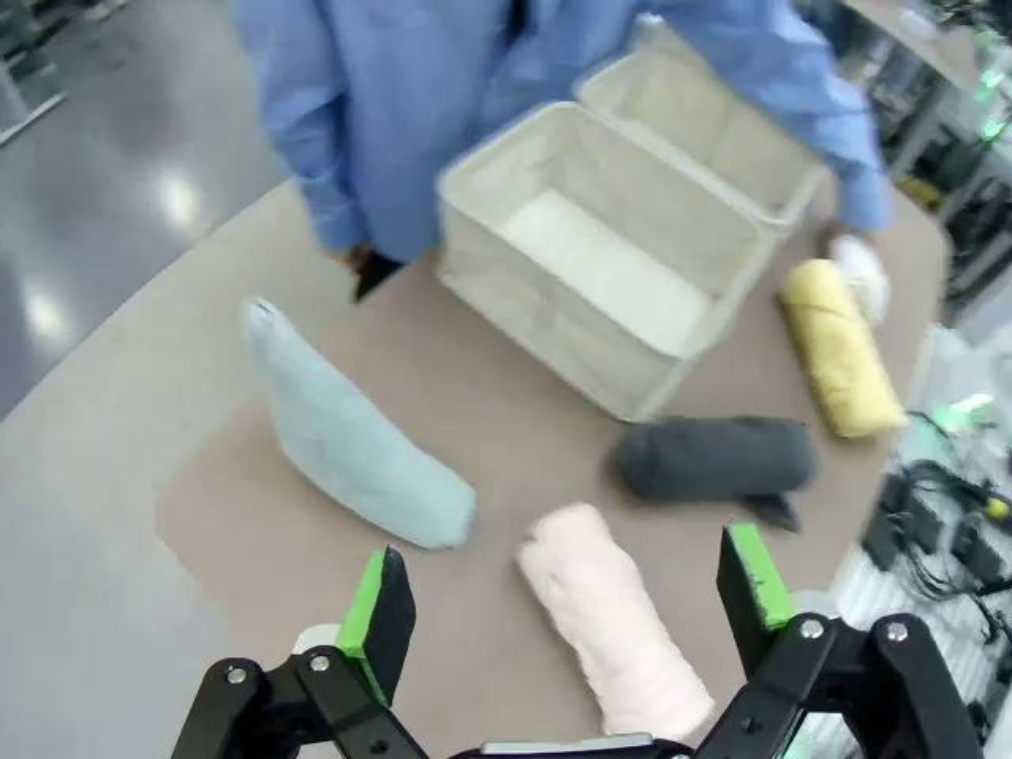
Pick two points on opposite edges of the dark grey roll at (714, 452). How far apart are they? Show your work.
True span: about 7.5 cm
Edge pixels: (714, 419), (714, 498)
Span in the image = 498 - 419 = 79 px
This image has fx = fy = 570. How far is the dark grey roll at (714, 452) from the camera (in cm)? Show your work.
Depth = focal length * true span / span in the image = 570 * 7.5 / 79 = 54.1 cm
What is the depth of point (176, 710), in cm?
110.0
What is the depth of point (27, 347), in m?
1.434
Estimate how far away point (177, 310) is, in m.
1.545
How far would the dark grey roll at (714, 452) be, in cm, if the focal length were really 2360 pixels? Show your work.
Depth = focal length * true span / span in the image = 2360 * 7.5 / 79 = 224.1 cm
